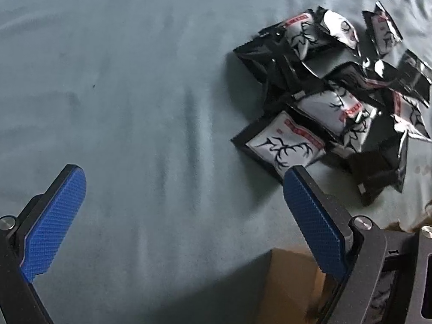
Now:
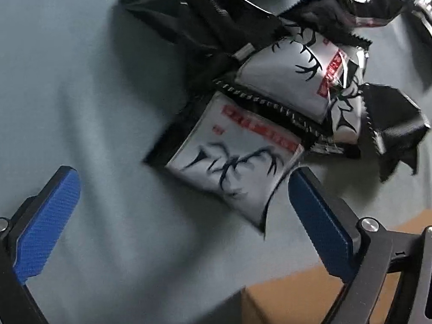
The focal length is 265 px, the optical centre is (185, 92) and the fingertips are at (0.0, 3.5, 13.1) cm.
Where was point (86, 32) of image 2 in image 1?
[209, 65]
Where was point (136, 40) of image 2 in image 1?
[240, 76]
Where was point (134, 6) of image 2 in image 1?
[244, 55]
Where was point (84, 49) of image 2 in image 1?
[206, 74]
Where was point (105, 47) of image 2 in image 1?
[220, 76]
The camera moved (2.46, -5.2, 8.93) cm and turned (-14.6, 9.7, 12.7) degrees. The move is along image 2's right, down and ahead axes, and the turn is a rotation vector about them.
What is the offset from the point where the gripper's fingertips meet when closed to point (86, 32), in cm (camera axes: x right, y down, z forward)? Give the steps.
In image 1: (209, 65)
Lens distortion: too large to triangulate
Estimated depth ≈ 13.9 cm
Right of the camera ≈ -5.5 cm
Down from the camera ≈ -3.3 cm
From the fingertips = (right, down, depth) - fingertips = (-5.5, -3.3, 13.9) - (0.0, 3.5, 13.1) = (-5.5, -6.8, 0.8) cm
Between the fingers? no
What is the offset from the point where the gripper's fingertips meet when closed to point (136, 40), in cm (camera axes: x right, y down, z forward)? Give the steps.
In image 1: (240, 76)
Lens distortion: small
With the camera's turn undone = (240, 76) rotated by (14.6, -9.7, -12.7) degrees = (184, 0)
Shift in x = 184 - 136 = 48 px
Pixels from centre = 184 - 185 = -1 px
Depth = (focal length × move right - pixels from centre × move ahead) / shift = (265 × 2.46 - (-1) × 8.93) / 48 = (651.9 - (-8.93)) / 48 = 660.83 / 48 = 13.8 cm
Right of the camera = (x - centre x) × depth / focal length = (136 - 185) × 13.8 / 265 = -2.6 cm
Down from the camera = (y - centre y) × depth / focal length = (40 - 92) × 13.8 / 265 = -2.7 cm
From the fingertips = (right, down, depth) - fingertips = (-2.6, -2.7, 13.8) - (0.0, 3.5, 13.1) = (-2.6, -6.2, 0.7) cm
Between the fingers? no
